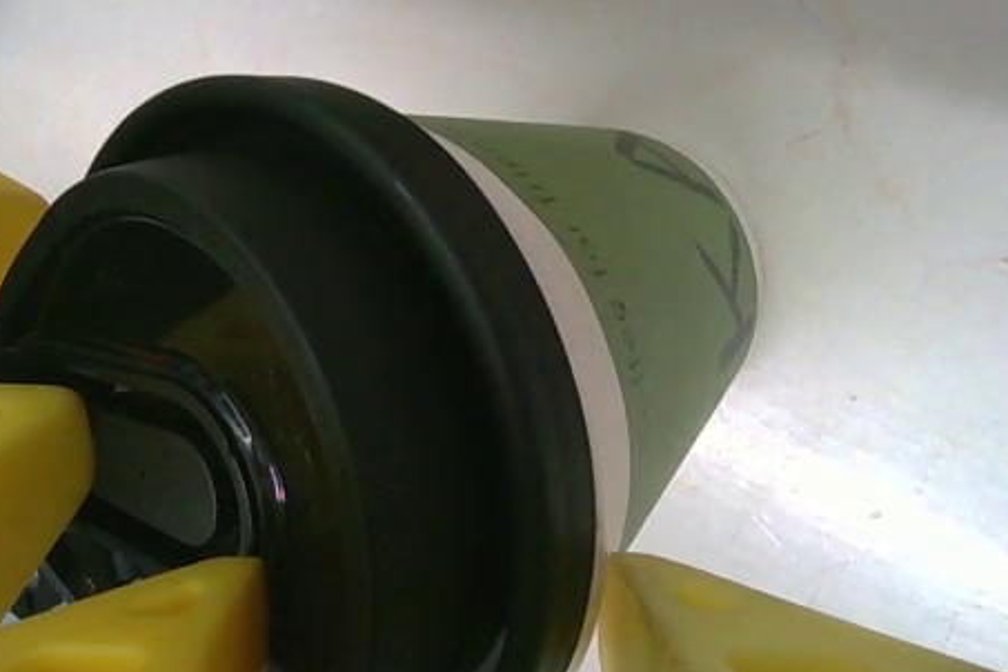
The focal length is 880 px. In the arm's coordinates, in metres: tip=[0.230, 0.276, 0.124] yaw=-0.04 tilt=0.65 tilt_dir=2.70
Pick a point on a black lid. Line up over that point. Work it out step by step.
Black lid: pixel (299, 323)
Going straight down, the gripper lands at: (437, 597)
Offset right in the image ≈ -0.007 m
Offset up in the image ≈ 0.032 m
Image right, in the arm's axes = (cos(yaw), sin(yaw)) = (cos(-0.04), sin(-0.04)) = (0.999, -0.040)
Image up, in the arm's axes = (-sin(yaw), cos(yaw)) = (0.040, 0.999)
Move = offset right × image right + offset up × image up = -0.007 × (0.999, -0.040) + 0.032 × (0.040, 0.999) = (-0.006, 0.032) m
New position = tip + move = (0.230, 0.276) + (-0.006, 0.032) = (0.224, 0.308) m
Length of the move = √((-0.006)² + 0.032²) = 0.033 m
Lined up to begin with (within 0.02 m)? 0.033 ≥ 0.02, so no
